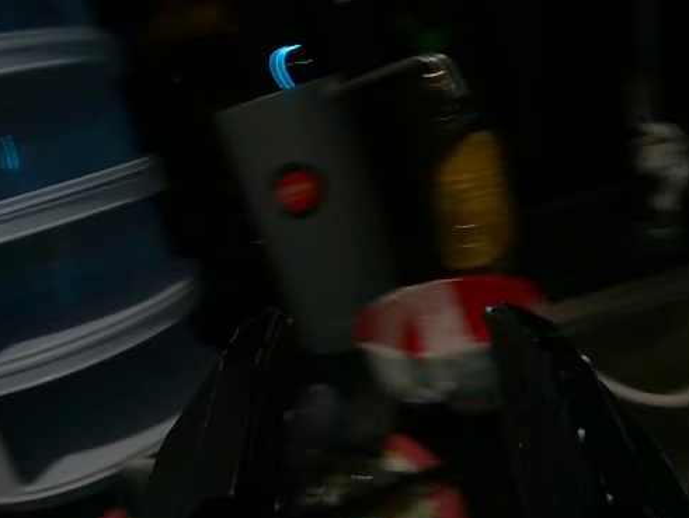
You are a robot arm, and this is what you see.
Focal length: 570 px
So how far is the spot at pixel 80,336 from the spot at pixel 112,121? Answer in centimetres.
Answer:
Roughly 23.1 cm.
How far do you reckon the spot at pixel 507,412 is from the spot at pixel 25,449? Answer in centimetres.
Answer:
Around 44.4 cm.
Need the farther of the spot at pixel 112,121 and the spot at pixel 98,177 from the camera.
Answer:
The spot at pixel 112,121 is farther.
